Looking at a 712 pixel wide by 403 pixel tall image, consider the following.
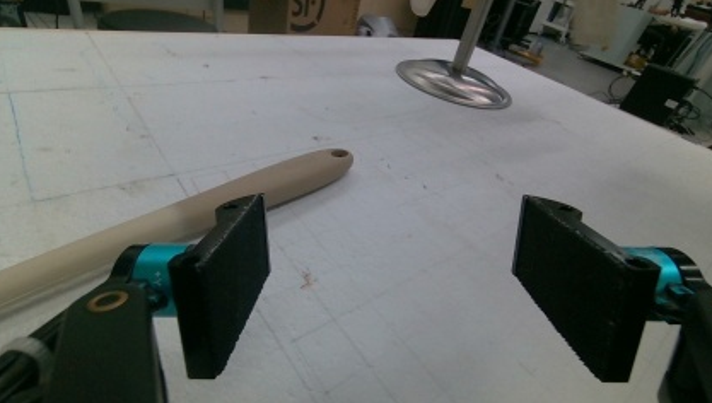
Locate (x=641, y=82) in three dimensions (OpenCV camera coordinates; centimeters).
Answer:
(212.4, -88.5, 273.1)

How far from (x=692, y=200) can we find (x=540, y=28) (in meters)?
4.683

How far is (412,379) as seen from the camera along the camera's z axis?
144 millimetres

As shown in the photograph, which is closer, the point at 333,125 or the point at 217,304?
the point at 217,304

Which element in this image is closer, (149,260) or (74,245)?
(149,260)

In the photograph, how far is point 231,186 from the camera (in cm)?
18.8

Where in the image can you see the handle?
[251,190]

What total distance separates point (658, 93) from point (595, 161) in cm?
314.4

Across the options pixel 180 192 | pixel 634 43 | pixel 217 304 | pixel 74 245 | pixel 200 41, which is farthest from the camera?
pixel 634 43

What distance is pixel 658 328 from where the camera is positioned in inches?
7.76

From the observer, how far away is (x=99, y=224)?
0.173 m

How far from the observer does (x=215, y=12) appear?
1779 millimetres

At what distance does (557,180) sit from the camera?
1.043 ft

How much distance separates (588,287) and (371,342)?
0.097 metres

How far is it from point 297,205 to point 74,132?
0.148 m

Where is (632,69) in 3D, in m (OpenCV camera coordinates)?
(2.924, -1.400, 3.875)

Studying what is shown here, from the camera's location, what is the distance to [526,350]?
166 mm

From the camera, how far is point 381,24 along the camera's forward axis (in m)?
2.581
